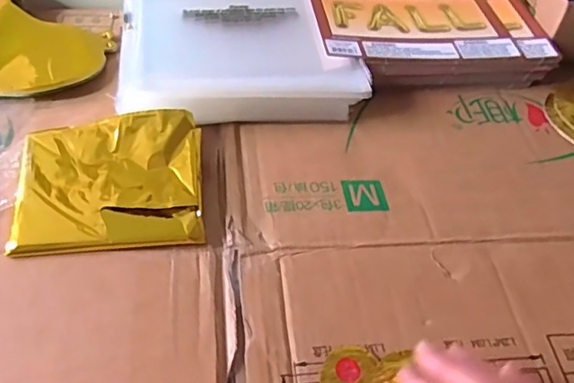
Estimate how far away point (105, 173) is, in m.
0.418
